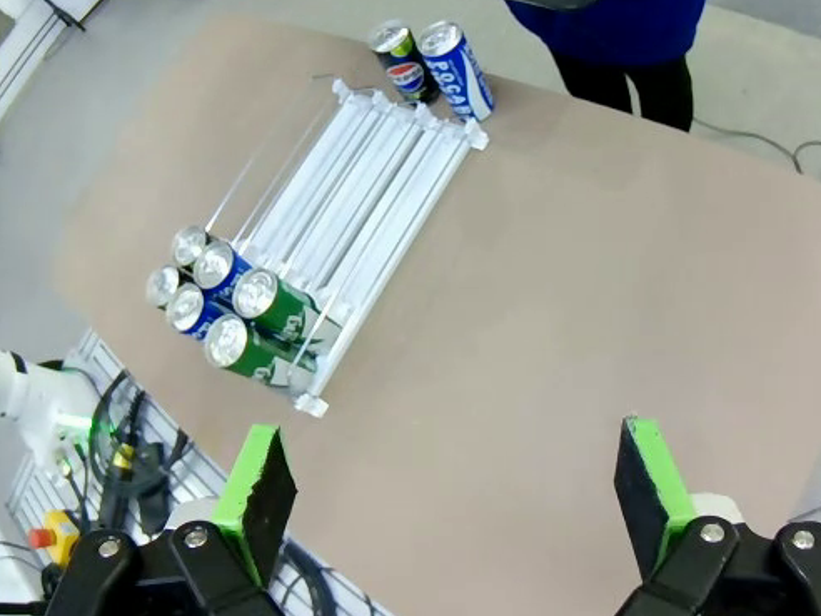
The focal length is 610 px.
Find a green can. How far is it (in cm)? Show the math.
Pixel: (282, 311)
Edge pixels: (271, 335), (299, 291)
Span in the image = sqrt((299 - 271)^2 + (335 - 291)^2) = 52 px
Physical span: about 5.1 cm
Depth = focal length * physical span / span in the image = 610 * 5.1 / 52 = 59.8 cm
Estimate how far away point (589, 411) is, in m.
0.55
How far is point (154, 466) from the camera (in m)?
0.84
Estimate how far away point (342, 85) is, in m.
0.80
